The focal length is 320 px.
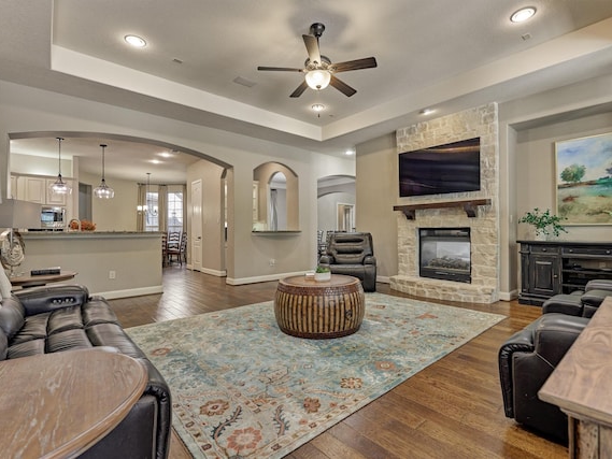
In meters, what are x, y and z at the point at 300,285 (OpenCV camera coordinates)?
(-0.05, 0.53, 3.07)

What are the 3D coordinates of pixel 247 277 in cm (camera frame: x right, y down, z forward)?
(-112, 94, 632)

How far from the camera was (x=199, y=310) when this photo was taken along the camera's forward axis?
4.33 m

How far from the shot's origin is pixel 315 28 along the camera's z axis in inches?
128

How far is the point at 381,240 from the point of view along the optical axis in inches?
249

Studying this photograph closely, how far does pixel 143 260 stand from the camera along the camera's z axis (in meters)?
5.53

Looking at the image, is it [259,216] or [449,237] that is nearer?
[449,237]

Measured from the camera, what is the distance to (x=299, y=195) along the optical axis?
7.13 meters

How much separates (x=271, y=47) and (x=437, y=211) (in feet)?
11.4

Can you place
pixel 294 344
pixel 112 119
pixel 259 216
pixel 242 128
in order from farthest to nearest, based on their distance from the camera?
pixel 259 216
pixel 242 128
pixel 112 119
pixel 294 344

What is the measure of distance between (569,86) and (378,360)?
165 inches

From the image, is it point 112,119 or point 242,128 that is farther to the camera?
point 242,128

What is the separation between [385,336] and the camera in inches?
119

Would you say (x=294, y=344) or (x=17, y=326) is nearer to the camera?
(x=17, y=326)

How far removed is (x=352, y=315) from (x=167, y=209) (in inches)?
405

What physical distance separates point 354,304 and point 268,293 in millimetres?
2568

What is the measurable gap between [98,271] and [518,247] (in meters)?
6.35

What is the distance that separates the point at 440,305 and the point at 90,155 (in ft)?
27.2

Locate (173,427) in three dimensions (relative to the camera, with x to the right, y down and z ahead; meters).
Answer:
(-0.70, 1.05, 1.74)

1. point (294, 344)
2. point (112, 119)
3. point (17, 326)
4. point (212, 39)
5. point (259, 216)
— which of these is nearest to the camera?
point (17, 326)

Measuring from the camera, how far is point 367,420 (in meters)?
1.75

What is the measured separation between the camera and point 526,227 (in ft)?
15.2

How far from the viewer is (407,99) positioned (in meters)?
4.92
